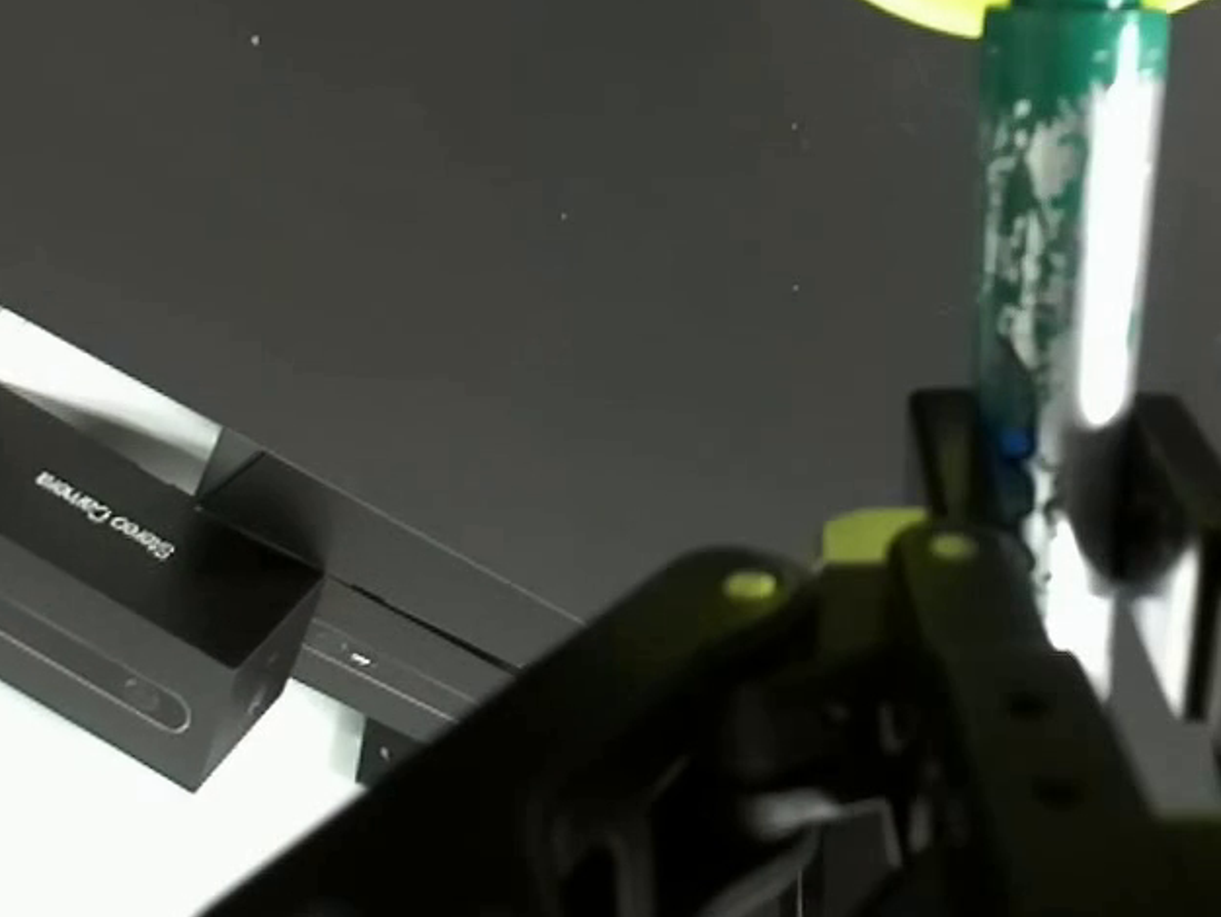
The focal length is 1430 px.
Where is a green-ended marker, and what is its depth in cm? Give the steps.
Pixel: (1073, 38)
Edge pixels: (976, 311), (1137, 326)
Apparent size = √((1137 − 976)² + (326 − 311)²) = 162 px
Actual size ≈ 1.7 cm
Depth = focal length × actual size ÷ apparent size = 1430 × 1.7 ÷ 162 = 15.0 cm
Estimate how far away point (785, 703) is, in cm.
11.7
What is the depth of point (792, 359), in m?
0.404
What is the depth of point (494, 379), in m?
0.409
